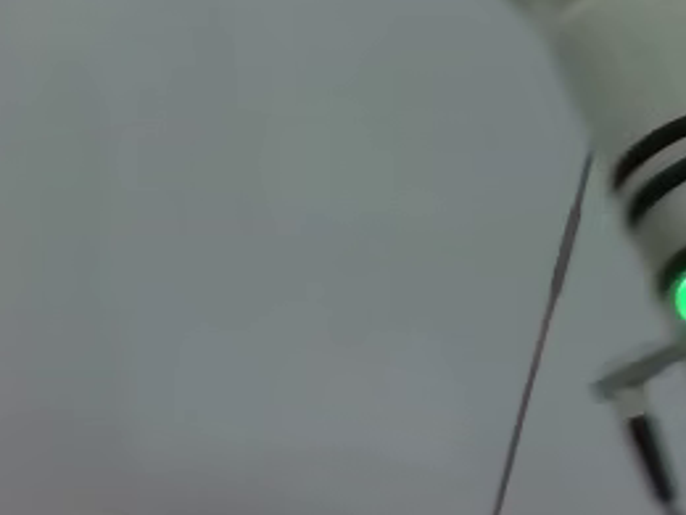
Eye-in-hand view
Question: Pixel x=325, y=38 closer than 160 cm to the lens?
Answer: yes

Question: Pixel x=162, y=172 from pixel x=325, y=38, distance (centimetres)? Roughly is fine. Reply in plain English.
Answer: Pixel x=162, y=172 and pixel x=325, y=38 sit about 10 cm from each other.

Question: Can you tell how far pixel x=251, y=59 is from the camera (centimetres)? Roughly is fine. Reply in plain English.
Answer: Pixel x=251, y=59 lies at roughly 75 cm from the camera.

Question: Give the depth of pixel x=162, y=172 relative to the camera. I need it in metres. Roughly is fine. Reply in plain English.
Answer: Pixel x=162, y=172 sits 0.75 m from the camera.

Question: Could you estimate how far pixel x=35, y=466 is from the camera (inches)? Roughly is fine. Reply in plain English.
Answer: From where the picture was taken, pixel x=35, y=466 is about 31 in away.

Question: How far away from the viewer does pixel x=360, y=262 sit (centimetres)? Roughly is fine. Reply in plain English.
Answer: The distance from the camera to pixel x=360, y=262 is 76 cm.

